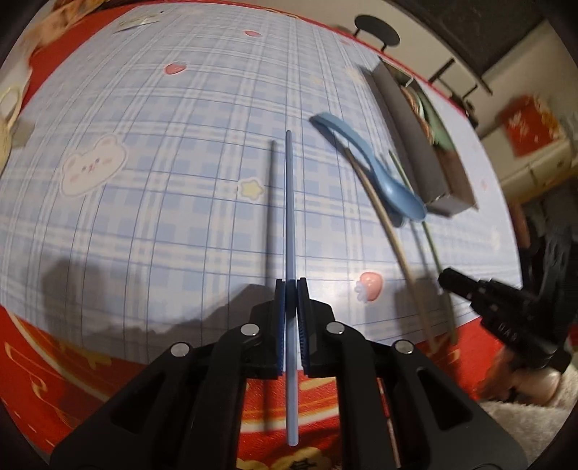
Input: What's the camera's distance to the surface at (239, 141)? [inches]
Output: Roughly 6.5 in
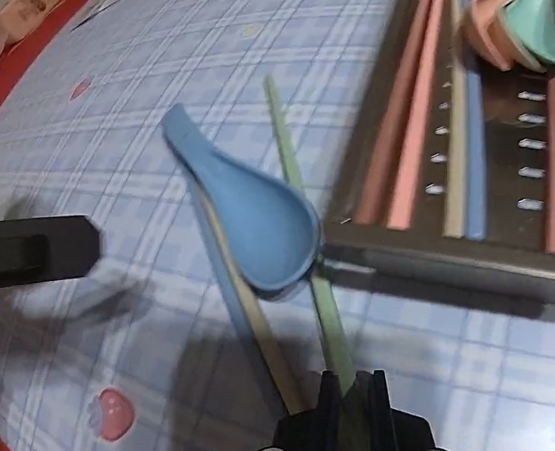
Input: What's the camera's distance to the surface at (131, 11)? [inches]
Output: Roughly 15.2 in
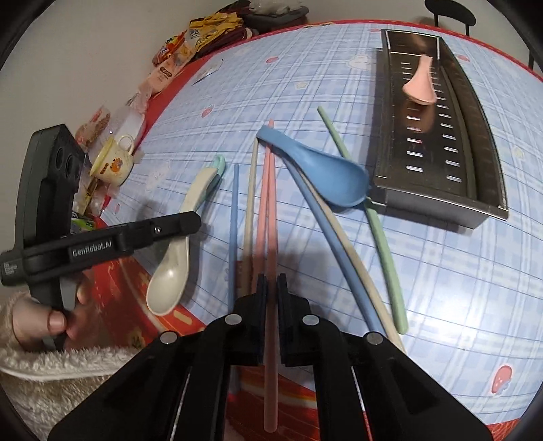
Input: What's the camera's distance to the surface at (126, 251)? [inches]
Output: Roughly 4.2 in
